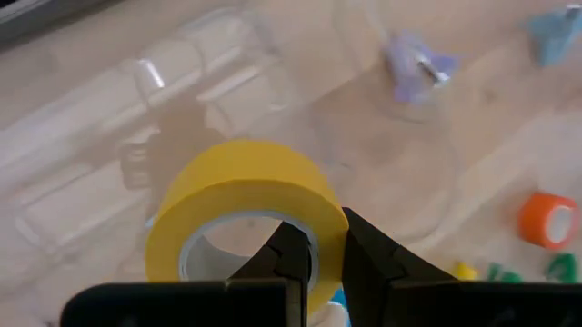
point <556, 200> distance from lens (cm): 32.1
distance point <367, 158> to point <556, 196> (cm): 24.8
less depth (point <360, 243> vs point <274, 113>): point <360, 243>
